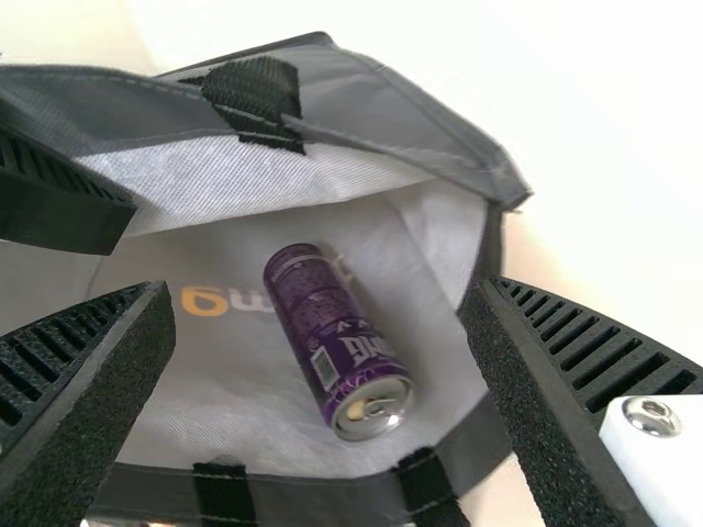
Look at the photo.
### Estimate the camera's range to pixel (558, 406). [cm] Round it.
Roughly 7 cm.

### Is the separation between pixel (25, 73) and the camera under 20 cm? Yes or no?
yes

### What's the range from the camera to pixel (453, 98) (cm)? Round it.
40 cm or so.

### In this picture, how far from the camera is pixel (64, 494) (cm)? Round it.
Looks like 7 cm.

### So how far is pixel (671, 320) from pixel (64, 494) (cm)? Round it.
Best guess: 39 cm.

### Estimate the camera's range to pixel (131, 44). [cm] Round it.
The camera is 72 cm from pixel (131, 44).

